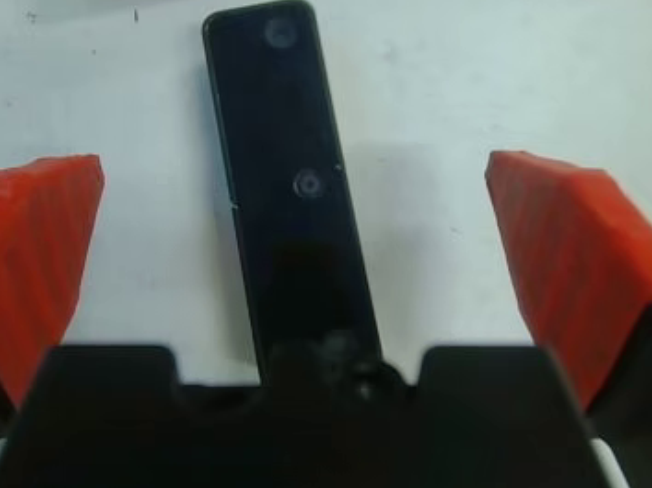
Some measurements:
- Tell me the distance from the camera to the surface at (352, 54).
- about 14.3 centimeters
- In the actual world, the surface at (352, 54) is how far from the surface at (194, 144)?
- about 4.8 centimeters
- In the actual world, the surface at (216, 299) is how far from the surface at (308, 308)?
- about 2.7 centimeters
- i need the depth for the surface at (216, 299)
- about 13.8 centimeters
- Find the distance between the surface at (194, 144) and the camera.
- about 14.0 centimeters
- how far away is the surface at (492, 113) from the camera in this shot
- about 14.4 centimeters
